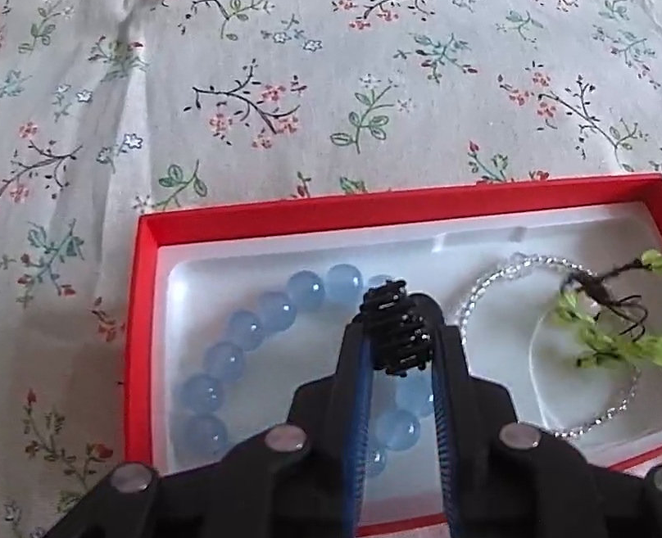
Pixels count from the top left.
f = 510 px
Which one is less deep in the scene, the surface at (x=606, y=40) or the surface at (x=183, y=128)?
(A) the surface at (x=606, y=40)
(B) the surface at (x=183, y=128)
B
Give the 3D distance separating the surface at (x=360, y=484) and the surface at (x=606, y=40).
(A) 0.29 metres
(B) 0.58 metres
A
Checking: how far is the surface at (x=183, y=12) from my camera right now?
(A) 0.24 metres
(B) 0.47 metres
A
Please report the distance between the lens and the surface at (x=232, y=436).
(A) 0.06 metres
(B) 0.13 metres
B
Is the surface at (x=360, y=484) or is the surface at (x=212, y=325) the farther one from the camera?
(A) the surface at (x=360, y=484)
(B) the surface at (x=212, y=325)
B
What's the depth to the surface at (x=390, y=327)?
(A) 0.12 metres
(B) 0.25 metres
A
